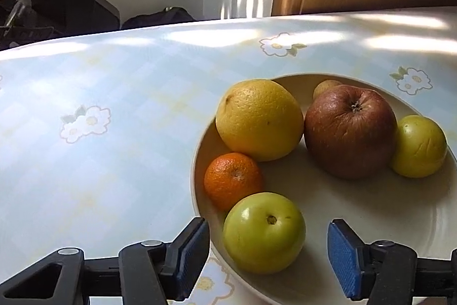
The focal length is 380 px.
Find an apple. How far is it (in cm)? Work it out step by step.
Location: (263, 229)
Edges: (222, 233), (305, 233)
Apparent span = 305 - 222 = 83 px
True span ≈ 4.7 cm
Distance from the camera = focal length · true span / apparent span = 380 · 4.7 / 83 = 21.5 cm
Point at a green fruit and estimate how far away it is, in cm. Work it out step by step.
Location: (421, 149)
Edges: (415, 178), (425, 117)
Apparent span = √((425 - 415)² + (178 - 117)²) = 62 px
True span ≈ 4.5 cm
Distance from the camera = focal length · true span / apparent span = 380 · 4.5 / 62 = 27.6 cm
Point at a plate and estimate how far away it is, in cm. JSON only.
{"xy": [421, 213], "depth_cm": 26.1}
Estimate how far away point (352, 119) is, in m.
0.24
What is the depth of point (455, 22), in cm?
45.4
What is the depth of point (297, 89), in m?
0.30
